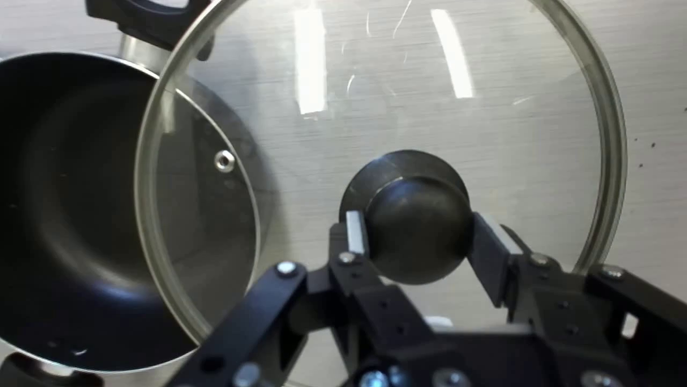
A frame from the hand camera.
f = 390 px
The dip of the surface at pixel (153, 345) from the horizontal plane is 78°.
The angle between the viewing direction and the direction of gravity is 16°.
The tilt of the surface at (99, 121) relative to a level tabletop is 12°.
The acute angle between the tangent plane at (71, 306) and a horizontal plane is 75°.
